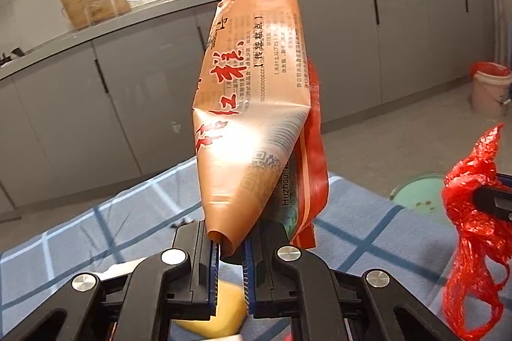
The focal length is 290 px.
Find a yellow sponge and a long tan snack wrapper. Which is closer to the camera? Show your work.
Yellow sponge: pixel (229, 316), depth ≈ 20.8 cm
Long tan snack wrapper: pixel (251, 108), depth ≈ 11.4 cm
Comparison: 11.4 < 20.8
Answer: long tan snack wrapper
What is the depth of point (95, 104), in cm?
114.0
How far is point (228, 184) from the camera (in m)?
0.09
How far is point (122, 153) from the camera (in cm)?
124.6
